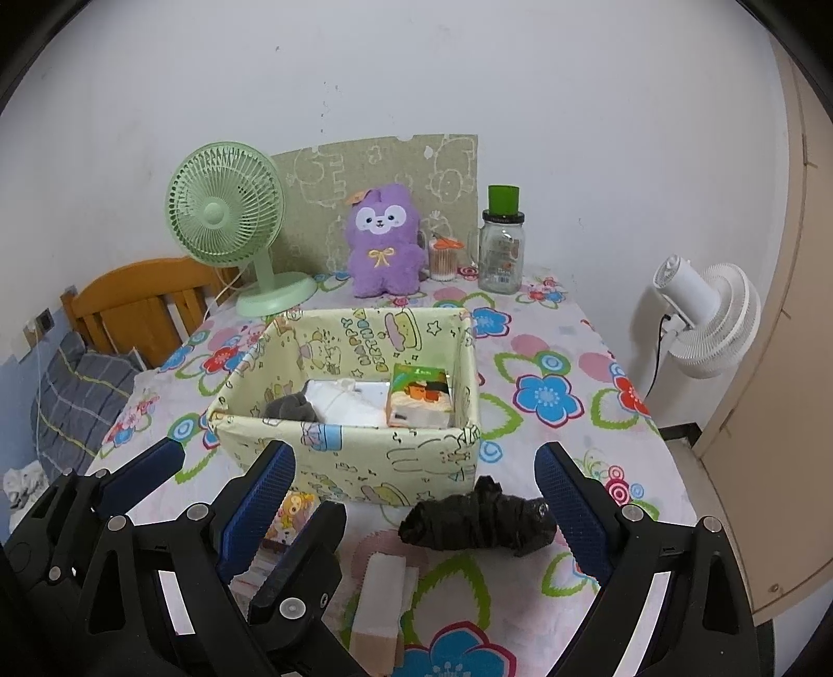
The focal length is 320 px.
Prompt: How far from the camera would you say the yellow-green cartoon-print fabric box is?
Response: 0.190 m

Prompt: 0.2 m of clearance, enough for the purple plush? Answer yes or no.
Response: yes

